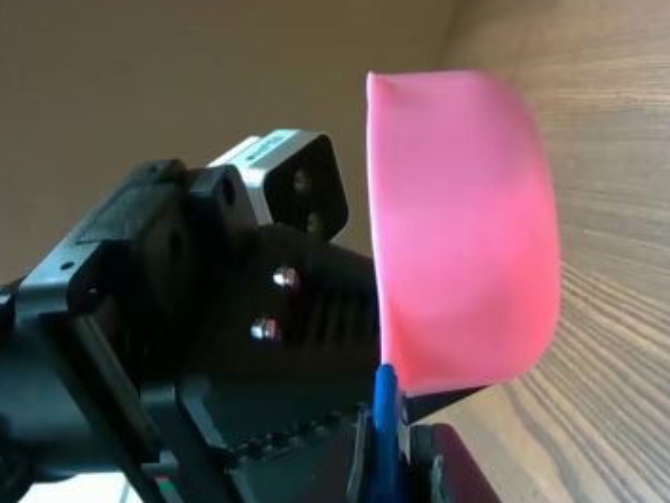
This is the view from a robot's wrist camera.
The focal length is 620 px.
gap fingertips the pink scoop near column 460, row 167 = 5 cm
